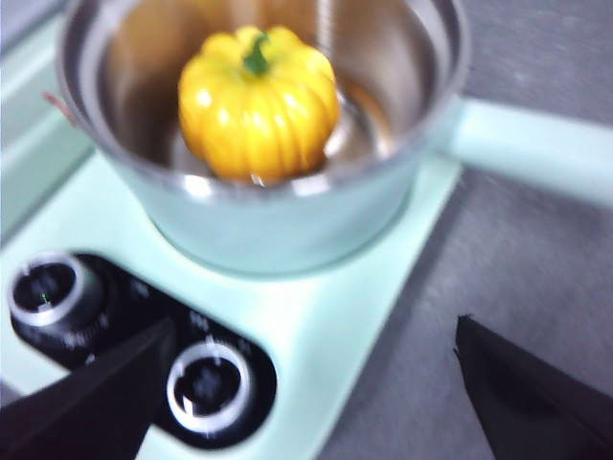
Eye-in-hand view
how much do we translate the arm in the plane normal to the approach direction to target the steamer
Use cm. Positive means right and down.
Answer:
-1.1, -1.6
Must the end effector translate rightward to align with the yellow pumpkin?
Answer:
no
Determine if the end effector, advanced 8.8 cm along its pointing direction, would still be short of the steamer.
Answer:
no
